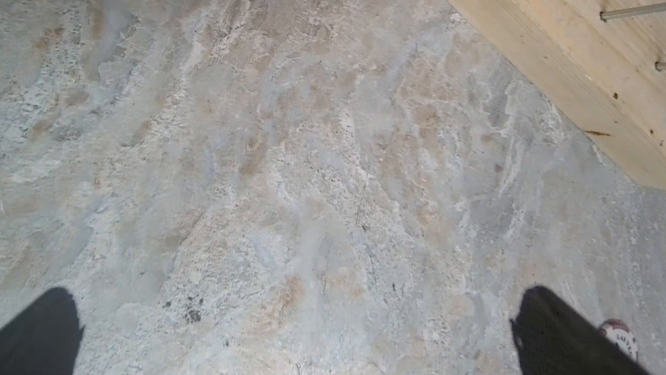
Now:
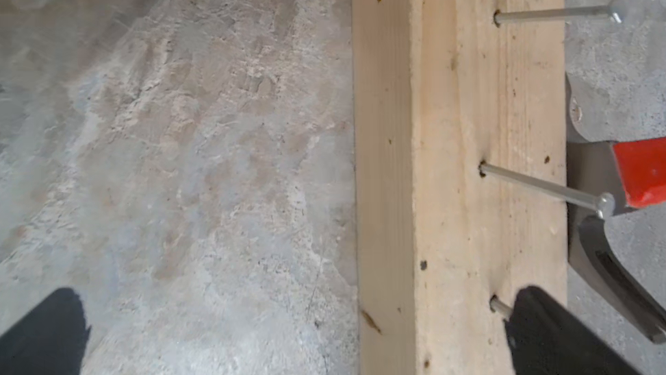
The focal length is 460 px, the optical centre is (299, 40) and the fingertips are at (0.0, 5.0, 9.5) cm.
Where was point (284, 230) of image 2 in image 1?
[337, 147]
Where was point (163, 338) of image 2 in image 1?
[247, 221]
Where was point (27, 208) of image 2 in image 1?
[152, 107]
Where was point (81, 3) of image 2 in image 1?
out of view
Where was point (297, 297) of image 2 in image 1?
[348, 203]
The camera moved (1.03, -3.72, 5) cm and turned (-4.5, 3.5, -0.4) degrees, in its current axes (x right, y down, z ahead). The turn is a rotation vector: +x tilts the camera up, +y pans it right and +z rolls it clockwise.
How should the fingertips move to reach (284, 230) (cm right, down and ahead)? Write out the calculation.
Match in image 1: (337, 147)
Lens distortion: small
With the camera's turn undone = (337, 147) rotated by (4.5, -3.5, 0.4) degrees = (308, 109)
Disparity in y = 109 - 230 = -121 px
Pixels from centre = 109 - 40 = 69 px
Depth = (focal length · move down - pixels from centre · move ahead) / disparity = (460 · (-3.72) - 69 · 5) / (-121) = (-1711.2 - 345) / (-121) = -2056.2 / (-121) = 17.0 cm
Right of the camera ≈ -0.5 cm
Down from the camera ≈ 6.5 cm
Offset = (right, down, depth) - fingertips = (-0.5, 6.5, 17.0) - (0.0, 5.0, 9.5) = (-0.5, 1.5, 7.5) cm
If I closed now, would that point be between the fingertips? no
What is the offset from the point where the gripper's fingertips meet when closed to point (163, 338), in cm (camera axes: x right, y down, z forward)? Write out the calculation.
Match in image 1: (247, 221)
Lens distortion: small
With the camera's turn undone = (247, 221) rotated by (4.5, -3.5, 0.4) degrees = (219, 181)
Disparity in y = 181 - 338 = -157 px
Pixels from centre = 181 - 40 = 141 px
Depth = (focal length · move down - pixels from centre · move ahead) / disparity = (460 · (-3.72) - 141 · 5) / (-157) = (-1711.2 - 705) / (-157) = -2416.2 / (-157) = 15.4 cm
Right of the camera ≈ -4.5 cm
Down from the camera ≈ 9.3 cm
Offset = (right, down, depth) - fingertips = (-4.5, 9.3, 15.4) - (0.0, 5.0, 9.5) = (-4.5, 4.3, 5.9) cm
If I closed now, would that point be between the fingertips? no
